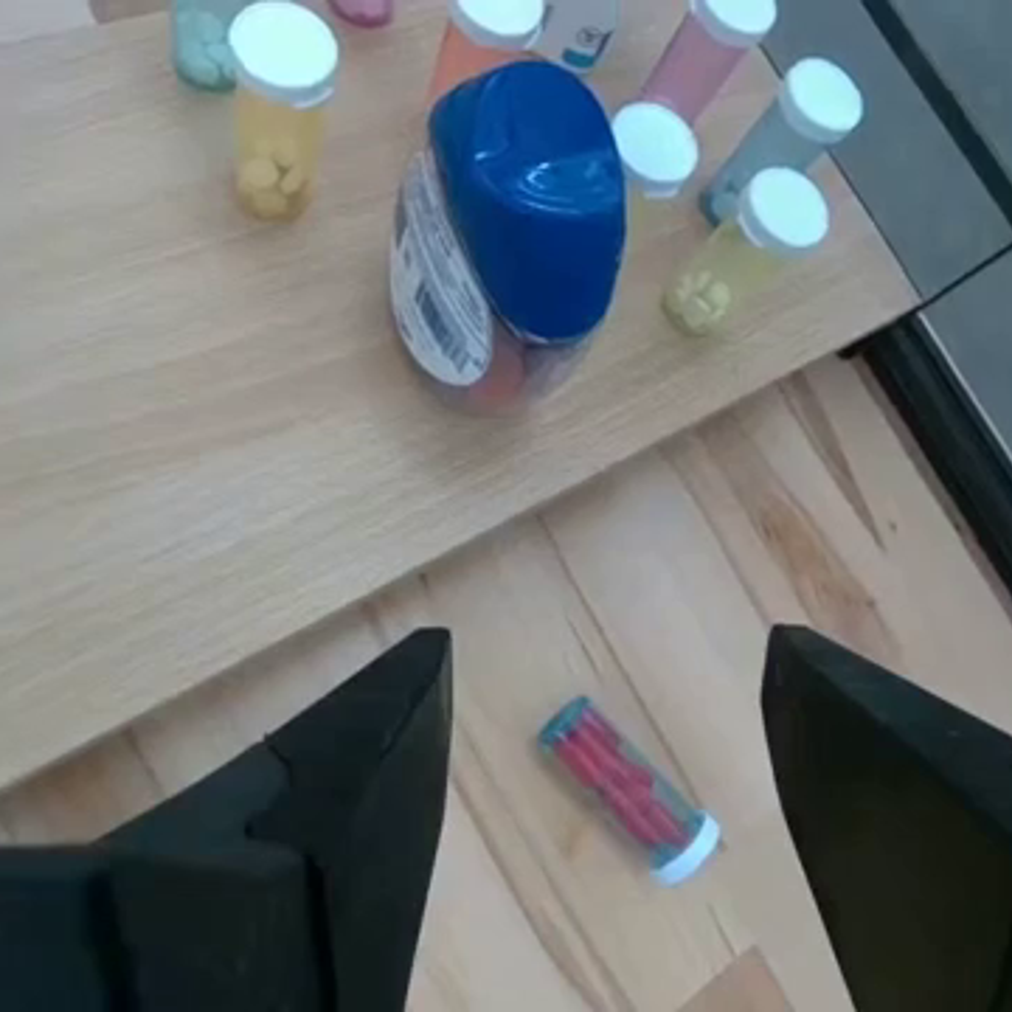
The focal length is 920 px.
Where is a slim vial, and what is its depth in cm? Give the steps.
Pixel: (811, 116)
Edge pixels: (706, 213), (846, 74)
Apparent size = sqrt((846 - 706)**2 + (213 - 74)**2) = 197 px
Physical size ~ 6.3 cm
Distance = focal length * physical size / apparent size = 920 * 6.3 / 197 = 29.4 cm
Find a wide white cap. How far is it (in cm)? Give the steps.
Pixel: (305, 52)
Edge pixels: (232, 43), (335, 61)
Apparent size = sqrt((335 - 232)**2 + (61 - 43)**2) = 105 px
Physical size ~ 2.5 cm
Distance = focal length * physical size / apparent size = 920 * 2.5 / 105 = 21.9 cm
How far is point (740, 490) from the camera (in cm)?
35.8
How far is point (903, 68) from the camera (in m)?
1.71
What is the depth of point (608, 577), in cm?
33.0
